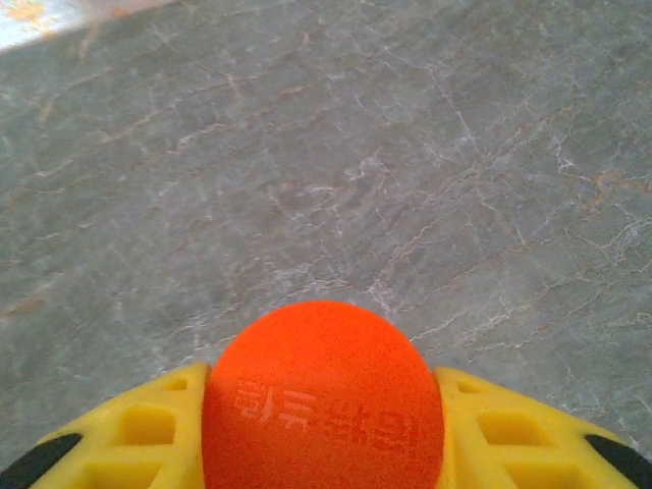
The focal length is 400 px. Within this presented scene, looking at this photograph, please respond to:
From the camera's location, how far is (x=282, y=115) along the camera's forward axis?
29.3cm

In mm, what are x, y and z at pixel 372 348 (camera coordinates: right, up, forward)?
(9, -22, 81)

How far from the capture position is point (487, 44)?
0.929ft

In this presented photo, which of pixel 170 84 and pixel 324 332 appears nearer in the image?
pixel 324 332

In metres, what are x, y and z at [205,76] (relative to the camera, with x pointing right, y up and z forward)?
(-0.100, 0.132, 0.318)

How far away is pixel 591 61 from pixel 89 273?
375 mm

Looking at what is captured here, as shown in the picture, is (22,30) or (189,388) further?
(22,30)

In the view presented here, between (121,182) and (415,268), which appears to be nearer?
(415,268)

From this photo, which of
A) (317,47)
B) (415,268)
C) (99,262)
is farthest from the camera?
(317,47)

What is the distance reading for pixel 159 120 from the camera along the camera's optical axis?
0.311 meters

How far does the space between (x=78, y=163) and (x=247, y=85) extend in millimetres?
147

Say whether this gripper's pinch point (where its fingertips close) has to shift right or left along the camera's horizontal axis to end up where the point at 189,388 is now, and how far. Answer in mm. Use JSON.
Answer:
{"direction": "left", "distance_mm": 27}

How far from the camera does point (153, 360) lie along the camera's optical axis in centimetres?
25.1

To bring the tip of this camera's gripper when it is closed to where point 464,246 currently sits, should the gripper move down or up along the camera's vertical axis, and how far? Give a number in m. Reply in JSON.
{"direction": "up", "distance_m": 0.032}

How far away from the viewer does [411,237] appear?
24.8cm

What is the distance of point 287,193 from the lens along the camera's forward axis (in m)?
0.272

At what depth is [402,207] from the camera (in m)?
0.255

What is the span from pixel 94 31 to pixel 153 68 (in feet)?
0.281

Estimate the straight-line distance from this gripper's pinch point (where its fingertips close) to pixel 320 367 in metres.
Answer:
0.019

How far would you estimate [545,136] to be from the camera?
254 mm

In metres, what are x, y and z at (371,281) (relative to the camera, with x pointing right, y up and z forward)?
(0.025, -0.025, 0.243)

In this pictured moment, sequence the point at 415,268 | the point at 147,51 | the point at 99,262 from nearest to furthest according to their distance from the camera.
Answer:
1. the point at 415,268
2. the point at 99,262
3. the point at 147,51

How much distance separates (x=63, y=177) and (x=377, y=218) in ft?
0.814

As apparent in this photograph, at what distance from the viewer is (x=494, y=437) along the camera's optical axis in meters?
0.063

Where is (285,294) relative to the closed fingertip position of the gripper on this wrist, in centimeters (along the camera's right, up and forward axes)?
(-2.8, 0.2, 15.6)

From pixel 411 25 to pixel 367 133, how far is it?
0.099m

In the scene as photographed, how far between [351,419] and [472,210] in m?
0.200
